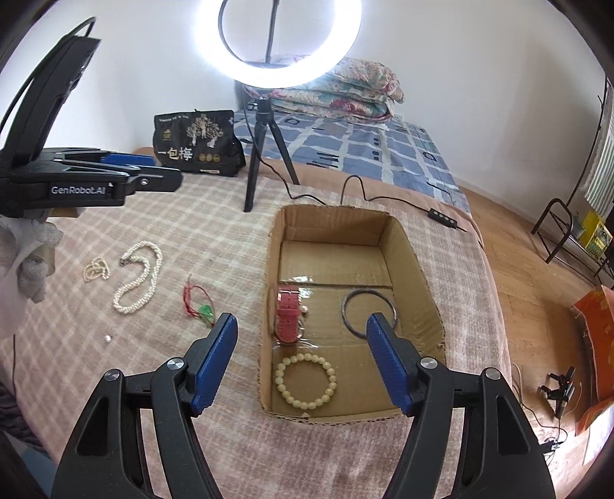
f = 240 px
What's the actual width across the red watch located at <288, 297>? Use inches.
My estimate is 0.9 inches.
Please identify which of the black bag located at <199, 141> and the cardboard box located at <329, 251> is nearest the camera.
The cardboard box is nearer the lens.
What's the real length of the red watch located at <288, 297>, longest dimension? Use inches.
Around 2.1 inches long.
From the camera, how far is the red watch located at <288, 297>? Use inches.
8.5 inches or so.
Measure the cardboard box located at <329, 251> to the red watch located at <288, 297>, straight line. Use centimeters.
Around 13.6 centimeters, point to point.
